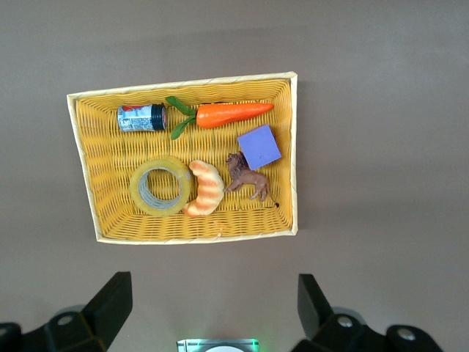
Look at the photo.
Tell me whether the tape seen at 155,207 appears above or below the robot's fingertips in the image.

The tape seen at 155,207 appears above the robot's fingertips in the image.

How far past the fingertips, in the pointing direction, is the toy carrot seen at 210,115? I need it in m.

Depth-wise, along the approach, the toy carrot seen at 210,115 lies in front of the fingers by 0.366 metres.

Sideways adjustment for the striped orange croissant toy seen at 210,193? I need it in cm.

The lateral move that lines the hand up with the striped orange croissant toy seen at 210,193 is 3.5 centimetres to the left.

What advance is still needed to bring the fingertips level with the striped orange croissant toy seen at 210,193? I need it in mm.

The forward distance from the fingertips along the gripper's pointing direction to the striped orange croissant toy seen at 210,193 is 380 millimetres.

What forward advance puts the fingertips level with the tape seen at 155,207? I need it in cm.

Projected onto the approach axis, the distance from the fingertips to the tape seen at 155,207 comes to 38.1 centimetres.

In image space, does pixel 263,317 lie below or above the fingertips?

In the camera image, pixel 263,317 is below the fingertips.

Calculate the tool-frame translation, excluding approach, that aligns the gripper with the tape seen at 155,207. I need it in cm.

In the gripper's own frame, pointing the fingers straight at the tape seen at 155,207 calls for a shift of 14.1 centimetres to the left and 4.2 centimetres down.

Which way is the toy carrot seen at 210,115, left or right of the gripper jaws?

In the photo, the toy carrot seen at 210,115 is found to the left of the gripper.

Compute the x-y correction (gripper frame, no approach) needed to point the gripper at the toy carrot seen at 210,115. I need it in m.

The alignment correction needed for the toy carrot seen at 210,115 in gripper coordinates is 0.032 metres to the left and 0.129 metres up.

